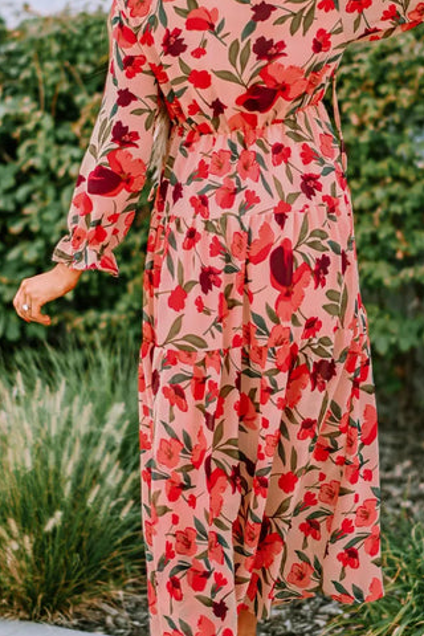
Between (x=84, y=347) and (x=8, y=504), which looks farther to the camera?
(x=84, y=347)

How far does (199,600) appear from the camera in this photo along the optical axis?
301cm

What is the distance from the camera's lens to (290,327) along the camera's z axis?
9.88 ft

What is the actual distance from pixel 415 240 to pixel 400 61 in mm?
643

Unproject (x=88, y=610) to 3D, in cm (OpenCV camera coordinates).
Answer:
(-36, 85, 439)

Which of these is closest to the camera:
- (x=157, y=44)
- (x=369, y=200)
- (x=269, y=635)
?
(x=157, y=44)

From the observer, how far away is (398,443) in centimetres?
601

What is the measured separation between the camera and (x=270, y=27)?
292 centimetres

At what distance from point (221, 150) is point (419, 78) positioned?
2.45 metres

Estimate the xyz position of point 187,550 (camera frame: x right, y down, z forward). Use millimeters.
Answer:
(-49, 467, 3020)

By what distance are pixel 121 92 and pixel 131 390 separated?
8.06 ft

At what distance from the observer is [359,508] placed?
3170 millimetres

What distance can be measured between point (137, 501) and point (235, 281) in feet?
6.16

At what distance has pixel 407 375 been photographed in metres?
6.05

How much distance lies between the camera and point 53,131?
6.14 metres

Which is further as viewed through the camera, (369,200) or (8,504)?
(369,200)

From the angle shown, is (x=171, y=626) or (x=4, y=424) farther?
(x=4, y=424)

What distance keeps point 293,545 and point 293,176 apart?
30.9 inches

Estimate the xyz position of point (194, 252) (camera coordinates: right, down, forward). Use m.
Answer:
(-0.04, -0.13, 3.02)

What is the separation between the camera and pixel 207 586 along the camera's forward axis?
3.01 metres

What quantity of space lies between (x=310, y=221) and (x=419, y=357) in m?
3.24

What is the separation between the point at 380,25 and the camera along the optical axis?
2.99 metres

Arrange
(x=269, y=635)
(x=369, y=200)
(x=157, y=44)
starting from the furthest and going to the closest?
(x=369, y=200) → (x=269, y=635) → (x=157, y=44)
